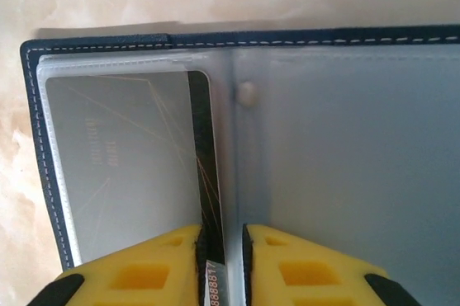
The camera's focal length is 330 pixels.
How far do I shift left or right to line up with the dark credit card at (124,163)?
left by 3.1 cm

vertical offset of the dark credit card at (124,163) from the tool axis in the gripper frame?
up by 1.6 cm

